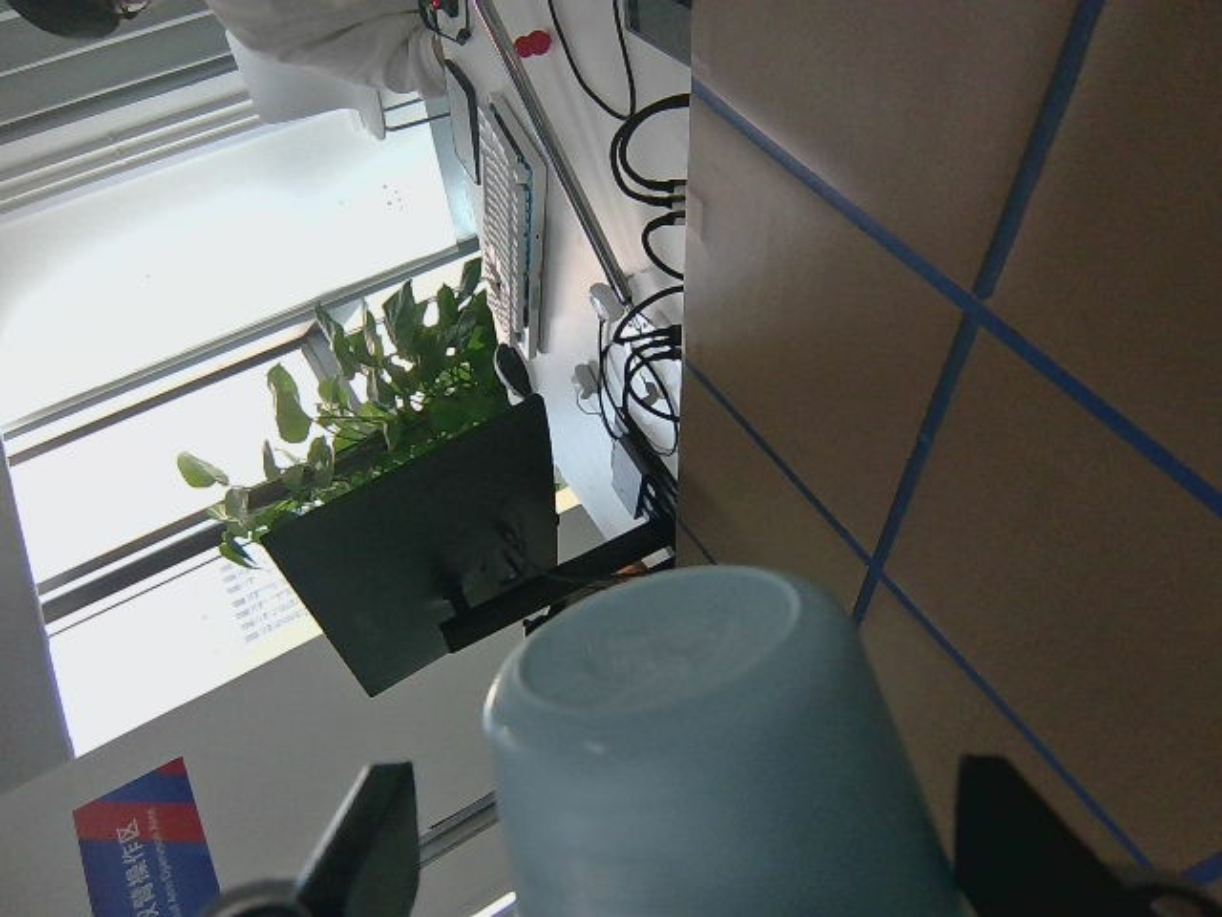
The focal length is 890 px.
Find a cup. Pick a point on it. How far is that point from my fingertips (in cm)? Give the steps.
Where the fingertips would meet: pixel (680, 778), depth ~ 16.0 cm
Cup: pixel (707, 747), depth ~ 11.8 cm
Ahead = object depth - fingertip depth = 11.8 - 16.0 = -4.2 cm
Right of the fingertips ~ 0.0 cm
Down from the fingertips ~ -1.9 cm
Distance = sqrt(ahead**2 + right**2 + down**2) = sqrt((-4.2)**2 + 0.0**2 + (-1.9)**2) = 4.6 cm
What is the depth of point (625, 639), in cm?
13.8
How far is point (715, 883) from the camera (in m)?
0.12
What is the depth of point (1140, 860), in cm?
49.1
